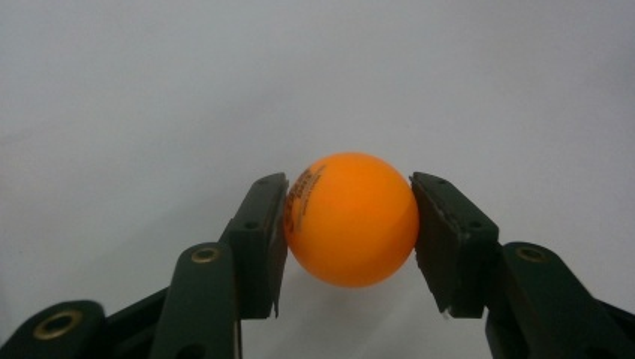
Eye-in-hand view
Tell me which of the orange ball located at (349, 219) and the point at (560, 234) is more distant from the lens. -> point at (560, 234)
How far away does the point at (175, 142) sit from the point where this was shot? Use centimetres. -> 17.0
how far is it the orange ball located at (349, 219) to the point at (174, 36)
Use centimetres. -> 19.9
